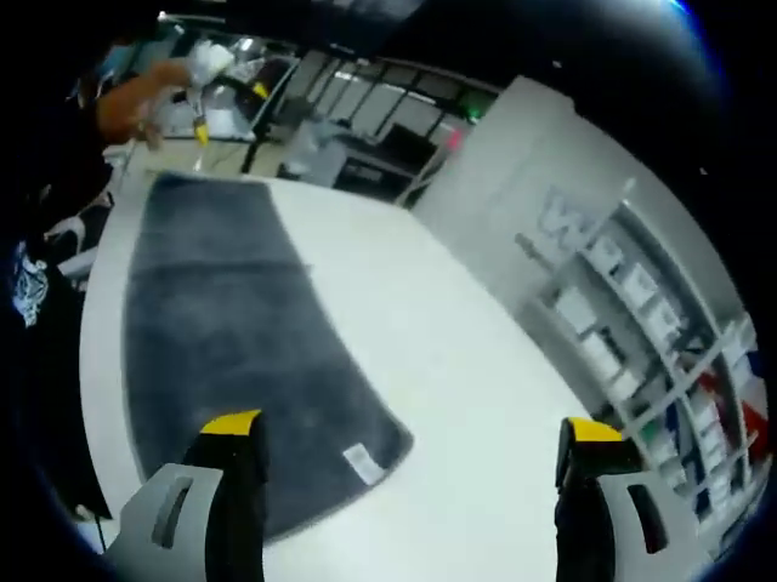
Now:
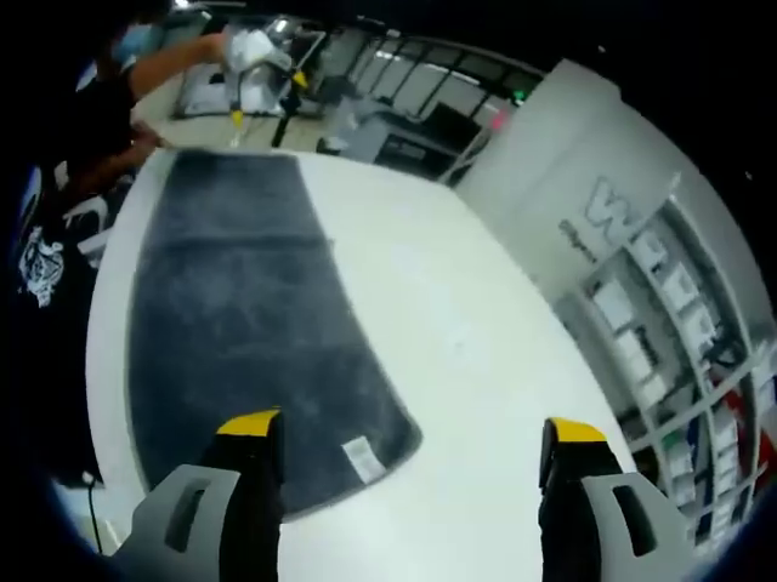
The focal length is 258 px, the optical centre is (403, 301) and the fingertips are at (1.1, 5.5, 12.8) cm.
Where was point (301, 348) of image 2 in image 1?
[293, 366]
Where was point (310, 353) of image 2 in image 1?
[301, 370]
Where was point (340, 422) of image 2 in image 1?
[336, 431]
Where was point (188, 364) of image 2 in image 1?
[187, 384]
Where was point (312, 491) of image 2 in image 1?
[320, 497]
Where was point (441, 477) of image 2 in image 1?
[434, 475]
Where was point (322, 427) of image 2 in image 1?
[320, 437]
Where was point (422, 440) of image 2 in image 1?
[413, 443]
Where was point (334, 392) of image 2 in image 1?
[327, 405]
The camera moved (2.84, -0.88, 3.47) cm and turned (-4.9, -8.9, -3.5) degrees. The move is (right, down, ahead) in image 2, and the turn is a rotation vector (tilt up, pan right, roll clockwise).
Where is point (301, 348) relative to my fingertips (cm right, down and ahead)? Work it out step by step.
Same point in image 1: (293, 366)
Lens distortion: too large to triangulate
Depth ~ 30.3 cm
Right of the camera ~ -12.9 cm
Down from the camera ~ 5.9 cm
Offset = (right, down, depth) - fingertips = (-12.9, 5.9, 30.3) - (1.1, 5.5, 12.8) = (-14.0, 0.4, 17.5) cm
Between the fingers? no
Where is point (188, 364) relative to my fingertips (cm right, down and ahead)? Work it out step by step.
Same point in image 1: (187, 384)
Lens distortion: significant, but it mostly cancels in the depth
Corrected for the turn = (187, 384) rotated by (4.9, 8.9, 3.5) degrees = (248, 342)
Shift in x = 248 - 188 = 60 px
Pixels from centre = 248 - 403 = -155 px
Depth = (focal length * move right - pixels from centre * move ahead) / shift = (258 * 2.84 - (-155) * 3.47) / 60 = (732.72 - (-537.85)) / 60 = 1270.57 / 60 = 21.2 cm
Right of the camera ~ -24.7 cm
Down from the camera ~ 7.2 cm
Offset = (right, down, depth) - fingertips = (-24.7, 7.2, 21.2) - (1.1, 5.5, 12.8) = (-25.8, 1.7, 8.4) cm
Between the fingers? no
